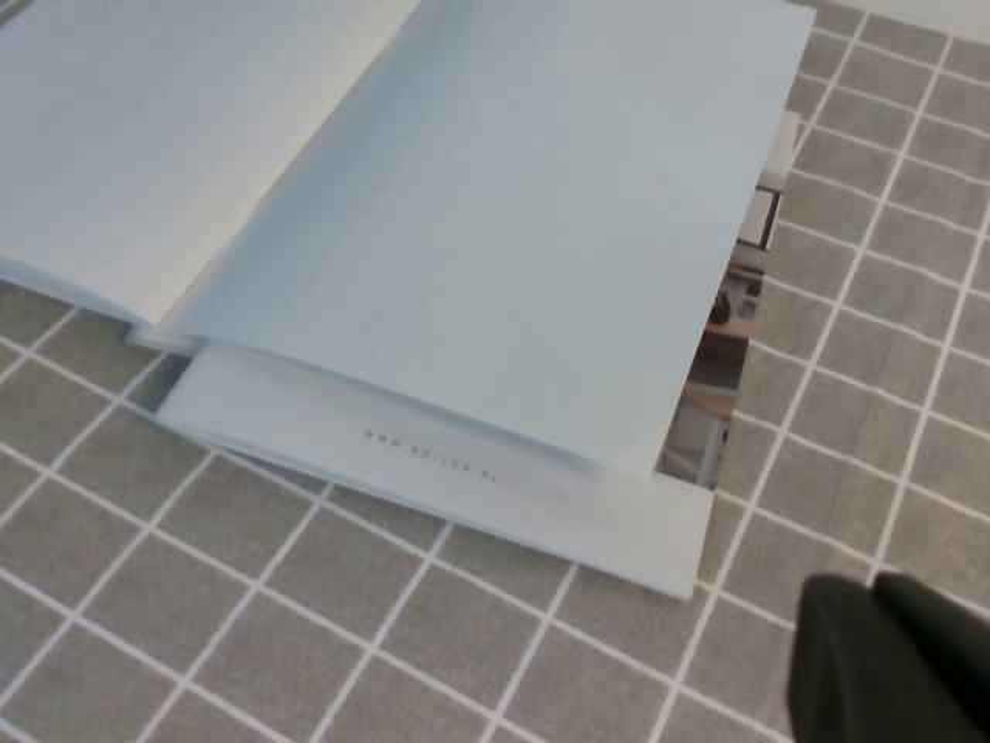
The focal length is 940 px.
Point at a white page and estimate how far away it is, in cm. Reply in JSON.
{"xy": [320, 424], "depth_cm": 35.7}
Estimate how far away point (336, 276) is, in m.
0.387
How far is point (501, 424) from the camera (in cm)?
34.2
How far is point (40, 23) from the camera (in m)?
0.503
